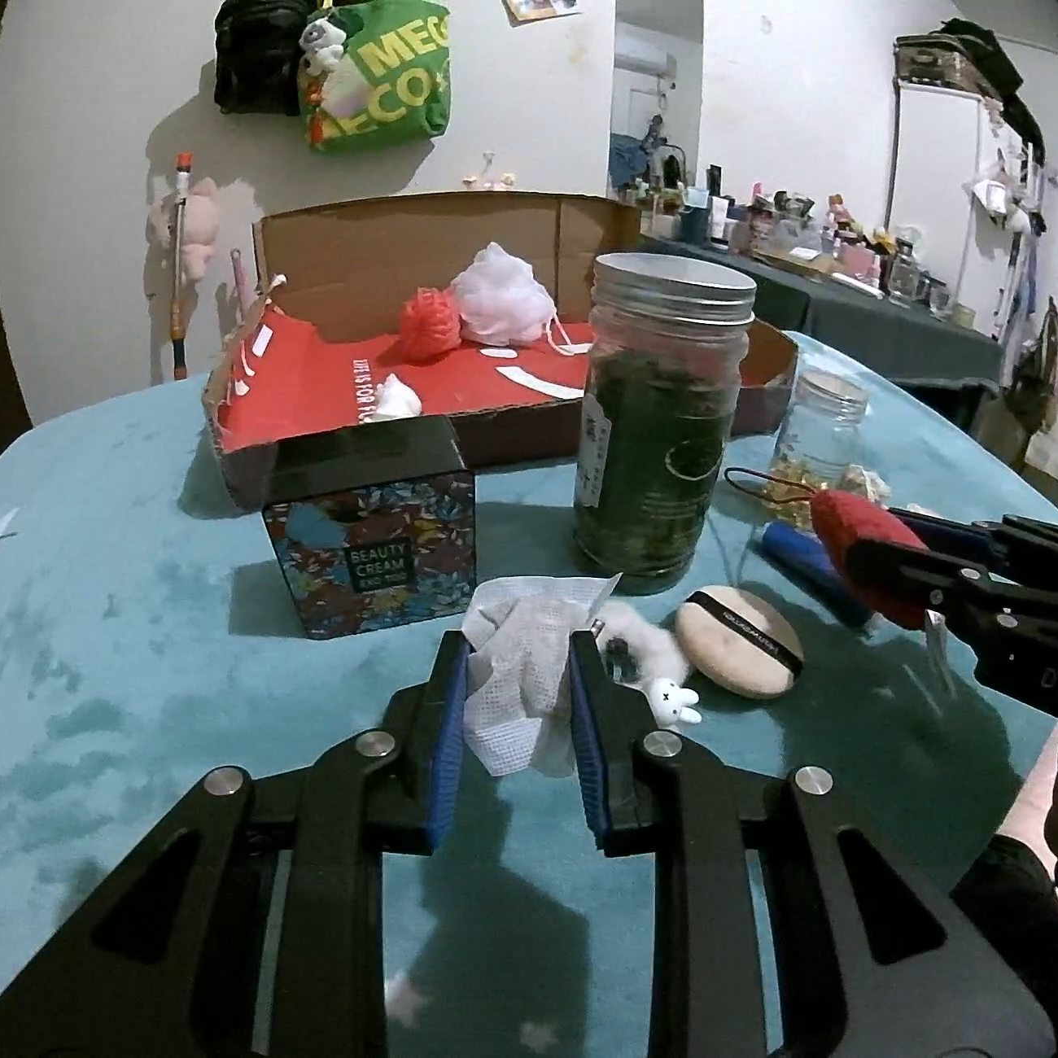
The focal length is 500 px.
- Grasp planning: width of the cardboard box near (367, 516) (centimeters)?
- 6.7 cm
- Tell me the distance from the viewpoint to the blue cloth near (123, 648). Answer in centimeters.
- 16.1 cm
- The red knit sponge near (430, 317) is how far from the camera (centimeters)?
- 36.1 cm
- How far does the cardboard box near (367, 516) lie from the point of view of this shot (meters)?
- 0.153 m
